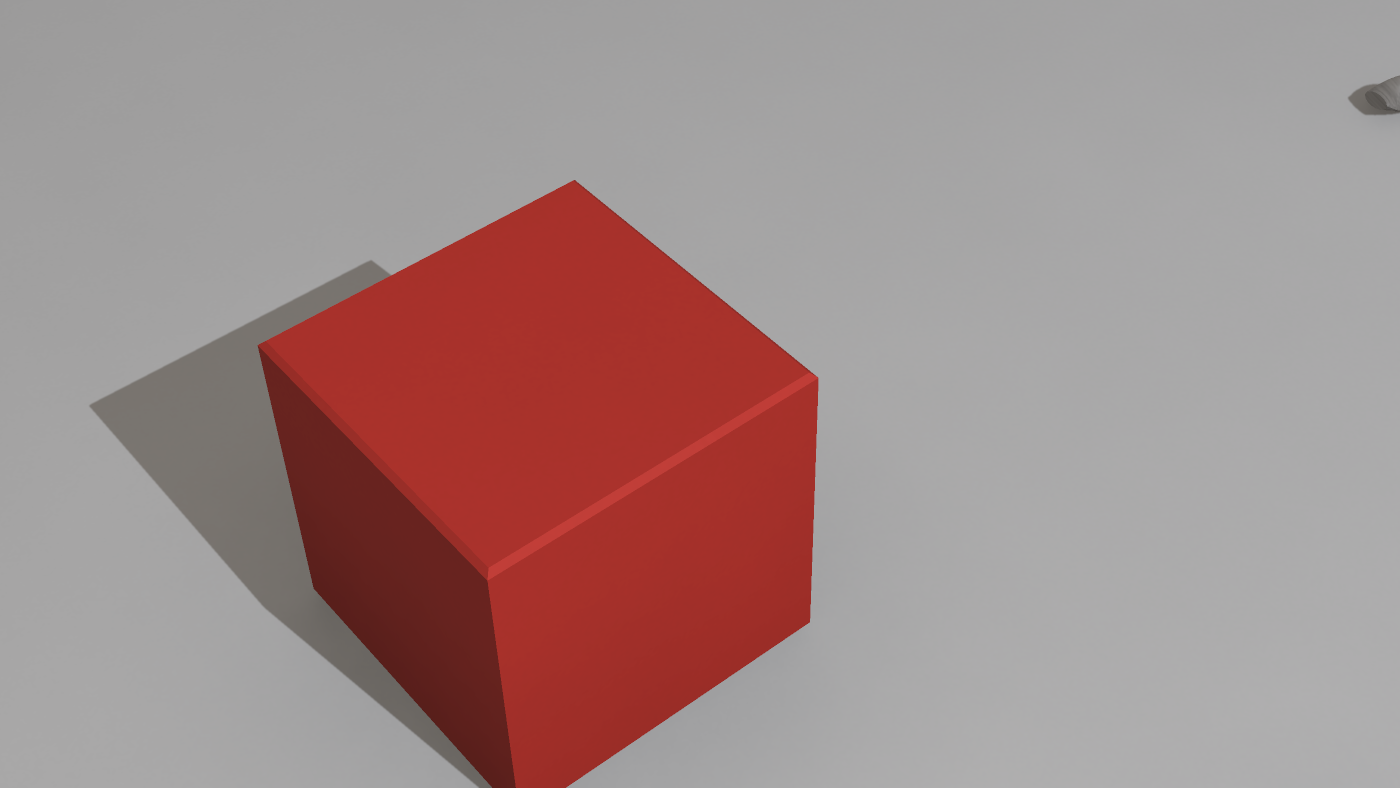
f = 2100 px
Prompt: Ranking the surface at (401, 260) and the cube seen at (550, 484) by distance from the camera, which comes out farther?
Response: The surface at (401, 260).

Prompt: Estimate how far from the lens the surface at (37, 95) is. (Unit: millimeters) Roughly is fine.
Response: 395 mm.

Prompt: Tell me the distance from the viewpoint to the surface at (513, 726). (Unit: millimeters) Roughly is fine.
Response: 267 mm.

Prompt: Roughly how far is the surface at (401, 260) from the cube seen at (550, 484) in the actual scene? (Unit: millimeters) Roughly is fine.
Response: 116 mm.

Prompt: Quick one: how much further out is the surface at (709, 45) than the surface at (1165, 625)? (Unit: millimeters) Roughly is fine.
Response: 100 mm.

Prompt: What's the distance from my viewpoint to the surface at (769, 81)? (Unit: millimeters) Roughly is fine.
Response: 394 mm.

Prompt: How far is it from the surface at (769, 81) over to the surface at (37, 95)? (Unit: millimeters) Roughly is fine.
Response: 137 mm.

